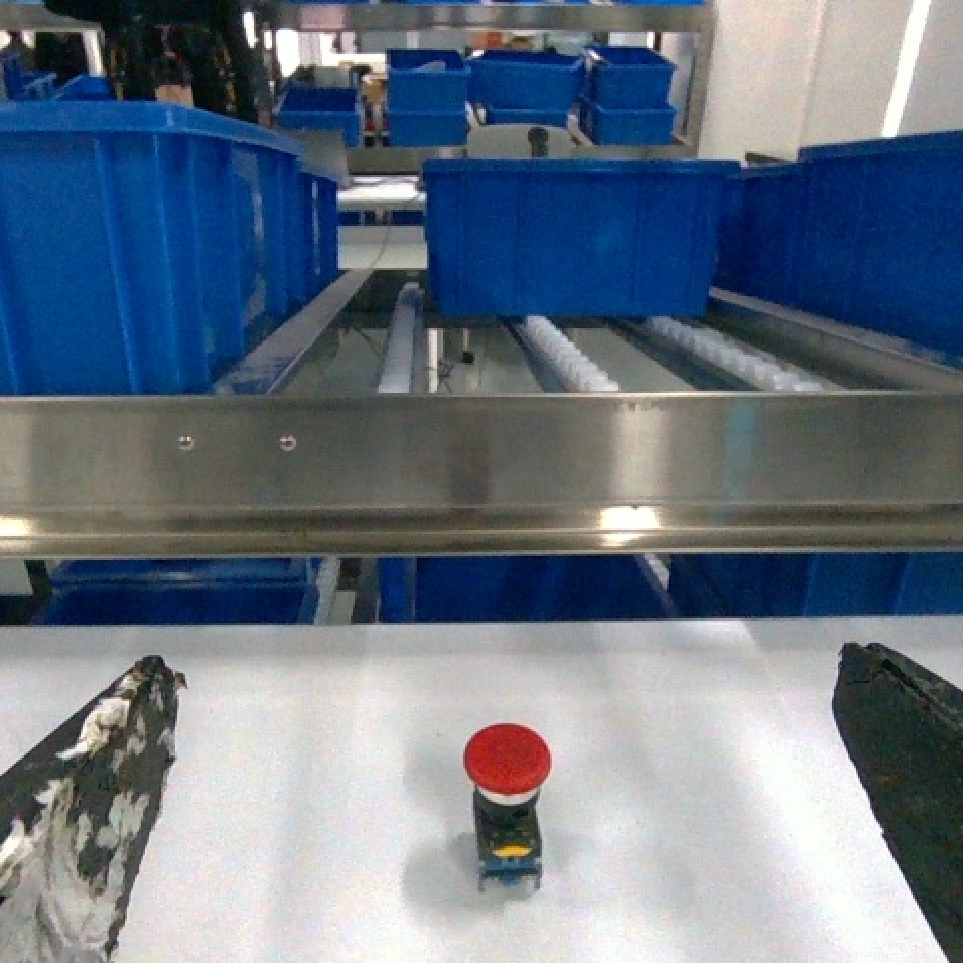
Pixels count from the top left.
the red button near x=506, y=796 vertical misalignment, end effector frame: down 22cm
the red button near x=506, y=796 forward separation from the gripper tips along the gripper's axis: 16cm
